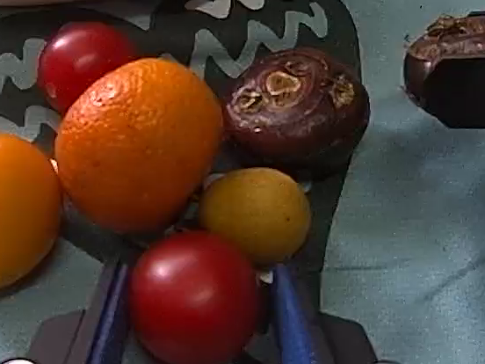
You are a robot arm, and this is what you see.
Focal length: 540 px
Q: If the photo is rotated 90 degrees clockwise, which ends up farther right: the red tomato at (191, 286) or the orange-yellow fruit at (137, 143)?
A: the orange-yellow fruit
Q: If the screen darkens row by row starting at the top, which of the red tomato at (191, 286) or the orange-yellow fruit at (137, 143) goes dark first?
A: the orange-yellow fruit
